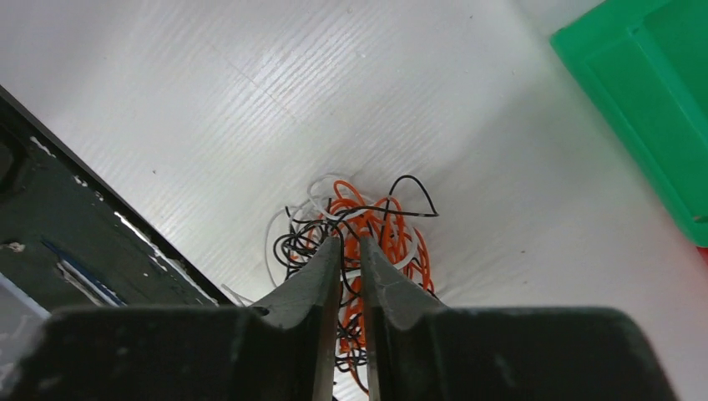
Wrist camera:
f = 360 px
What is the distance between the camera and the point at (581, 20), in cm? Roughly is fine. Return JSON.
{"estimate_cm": 13}
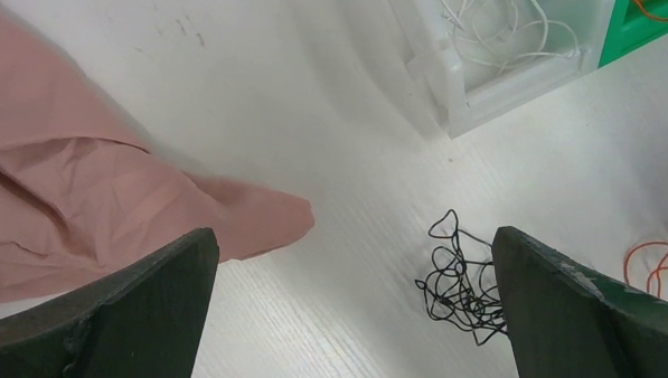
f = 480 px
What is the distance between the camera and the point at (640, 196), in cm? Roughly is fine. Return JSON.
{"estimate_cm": 37}
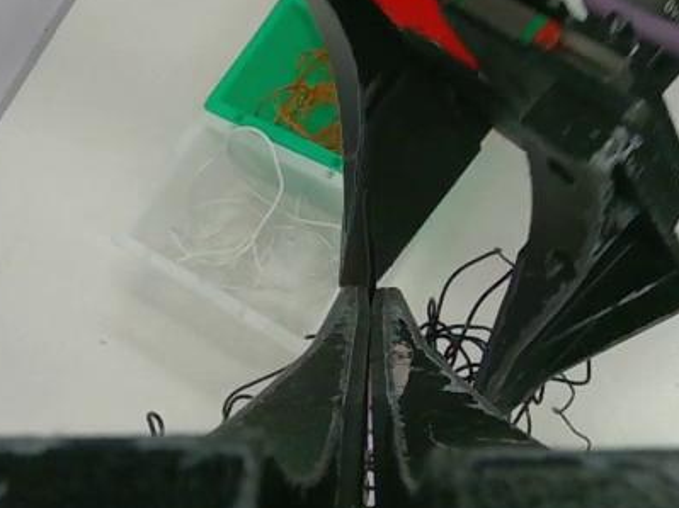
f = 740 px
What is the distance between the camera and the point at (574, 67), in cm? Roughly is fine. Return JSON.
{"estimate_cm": 15}
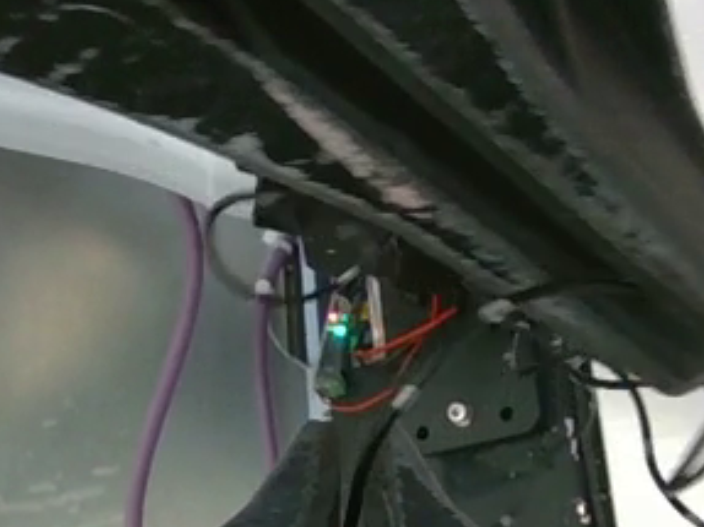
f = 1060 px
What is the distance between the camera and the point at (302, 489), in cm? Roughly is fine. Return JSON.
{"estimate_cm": 11}
